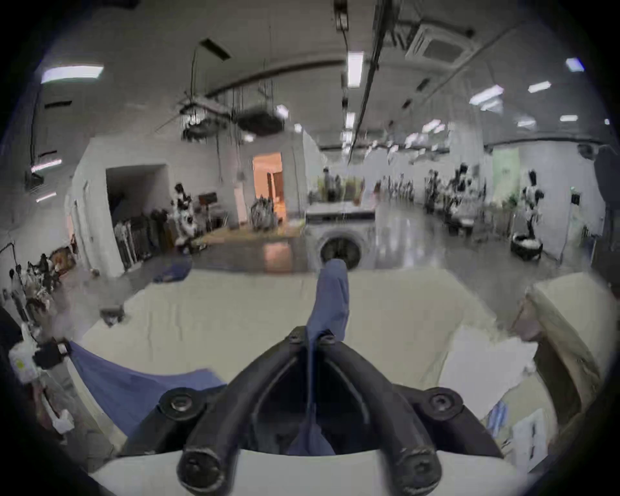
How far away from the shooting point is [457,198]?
312.6 centimetres

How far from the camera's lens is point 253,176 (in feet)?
20.870

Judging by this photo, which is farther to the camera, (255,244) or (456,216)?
(456,216)

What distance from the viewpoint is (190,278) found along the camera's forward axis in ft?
3.562

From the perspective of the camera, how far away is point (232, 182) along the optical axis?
18.793ft

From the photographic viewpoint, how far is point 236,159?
18.744 feet

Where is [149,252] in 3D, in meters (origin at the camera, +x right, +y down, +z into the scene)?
(-4.385, 0.115, 3.775)

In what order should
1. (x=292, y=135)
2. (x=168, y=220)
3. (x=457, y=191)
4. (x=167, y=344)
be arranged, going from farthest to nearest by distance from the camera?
1. (x=292, y=135)
2. (x=168, y=220)
3. (x=457, y=191)
4. (x=167, y=344)

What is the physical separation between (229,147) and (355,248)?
6.094 m

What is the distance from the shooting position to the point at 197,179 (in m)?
4.893

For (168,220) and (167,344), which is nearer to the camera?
(167,344)

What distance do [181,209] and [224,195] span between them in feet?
9.146

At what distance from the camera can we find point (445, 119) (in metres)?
4.297

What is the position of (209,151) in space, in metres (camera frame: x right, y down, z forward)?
(-3.559, -3.426, 5.281)

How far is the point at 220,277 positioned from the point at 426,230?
14.637ft

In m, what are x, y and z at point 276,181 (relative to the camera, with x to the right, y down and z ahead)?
(-1.218, -2.433, 6.333)

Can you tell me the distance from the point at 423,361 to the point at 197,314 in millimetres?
933

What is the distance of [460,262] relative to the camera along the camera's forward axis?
216.7 centimetres

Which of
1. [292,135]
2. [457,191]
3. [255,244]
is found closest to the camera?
[255,244]

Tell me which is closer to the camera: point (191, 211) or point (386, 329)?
point (386, 329)

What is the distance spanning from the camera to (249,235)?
4.801 ft

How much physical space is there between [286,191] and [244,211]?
1748 mm

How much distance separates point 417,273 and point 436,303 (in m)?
0.292
